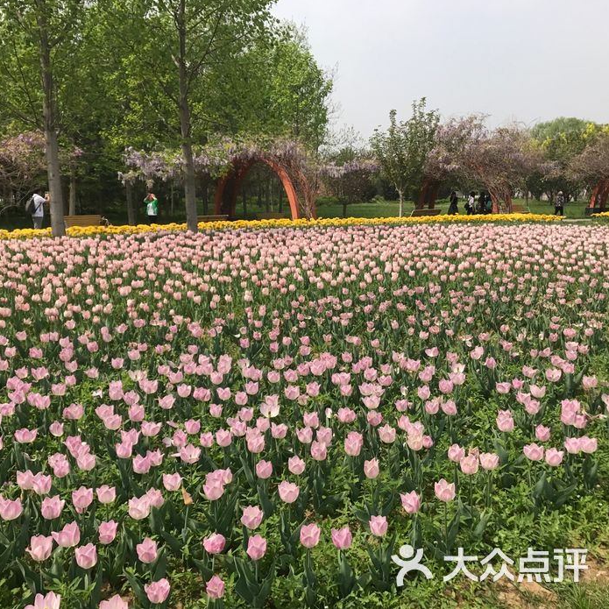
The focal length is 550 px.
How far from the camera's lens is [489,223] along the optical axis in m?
17.2

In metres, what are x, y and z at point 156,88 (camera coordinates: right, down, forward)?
(-3.94, -5.74, 14.56)

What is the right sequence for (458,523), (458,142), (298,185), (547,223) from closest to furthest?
(458,523), (547,223), (298,185), (458,142)

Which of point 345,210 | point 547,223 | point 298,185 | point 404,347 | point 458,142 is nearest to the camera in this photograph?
point 404,347

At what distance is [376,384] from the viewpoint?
3.69 m

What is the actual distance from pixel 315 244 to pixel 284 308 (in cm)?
428

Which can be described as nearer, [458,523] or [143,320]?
[458,523]

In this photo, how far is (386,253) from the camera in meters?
8.41

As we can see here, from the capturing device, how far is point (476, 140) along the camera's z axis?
29.3m

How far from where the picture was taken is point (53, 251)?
8715 millimetres

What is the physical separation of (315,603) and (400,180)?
24.8 metres

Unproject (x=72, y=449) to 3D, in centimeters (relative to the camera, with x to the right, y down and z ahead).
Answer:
(-110, 69, 260)

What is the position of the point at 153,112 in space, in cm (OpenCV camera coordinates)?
(-404, -515, 1466)

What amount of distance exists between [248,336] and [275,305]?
109 cm

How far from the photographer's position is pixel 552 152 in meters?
55.2

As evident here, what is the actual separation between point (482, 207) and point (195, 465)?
2978 cm

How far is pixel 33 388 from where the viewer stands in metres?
4.21

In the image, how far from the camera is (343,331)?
5.16 metres

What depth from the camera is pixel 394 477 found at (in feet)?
9.48

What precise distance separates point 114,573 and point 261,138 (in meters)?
18.2

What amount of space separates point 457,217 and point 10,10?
14.8 metres

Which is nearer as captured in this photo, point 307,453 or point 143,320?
point 307,453

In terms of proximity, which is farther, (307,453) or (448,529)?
(307,453)
